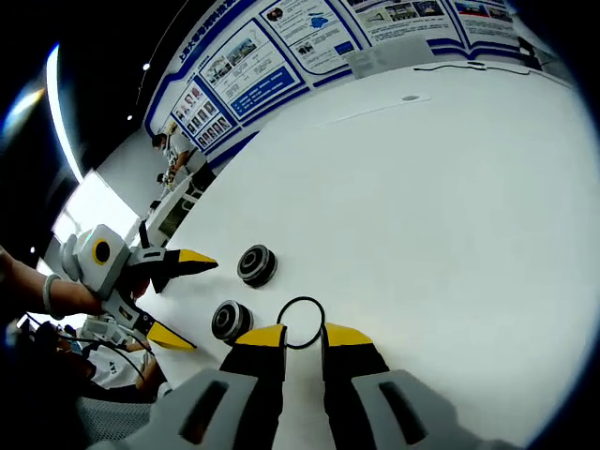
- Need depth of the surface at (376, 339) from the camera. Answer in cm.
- 10.7 centimetres
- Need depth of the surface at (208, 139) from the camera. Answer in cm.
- 279.8 centimetres
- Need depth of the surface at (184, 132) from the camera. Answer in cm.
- 277.7 centimetres
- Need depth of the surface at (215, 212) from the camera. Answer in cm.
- 42.6 centimetres
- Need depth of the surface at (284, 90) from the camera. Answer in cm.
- 186.7 centimetres
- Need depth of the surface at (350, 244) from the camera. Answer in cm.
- 17.1 centimetres
